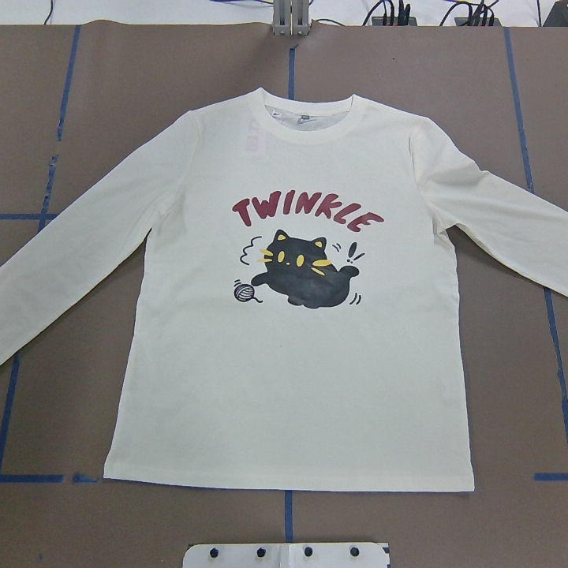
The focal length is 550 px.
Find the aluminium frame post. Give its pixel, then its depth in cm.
(290, 17), 99.0 cm
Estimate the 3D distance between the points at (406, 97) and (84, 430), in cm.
75.8
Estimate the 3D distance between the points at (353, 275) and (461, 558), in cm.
41.7
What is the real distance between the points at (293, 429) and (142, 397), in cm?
22.1
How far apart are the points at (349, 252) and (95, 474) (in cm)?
49.1
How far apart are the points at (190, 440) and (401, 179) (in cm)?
53.2
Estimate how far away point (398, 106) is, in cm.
97.4
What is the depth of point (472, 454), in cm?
76.4
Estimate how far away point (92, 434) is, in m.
0.773
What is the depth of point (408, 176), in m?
0.928
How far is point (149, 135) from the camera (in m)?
0.951
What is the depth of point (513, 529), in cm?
73.7
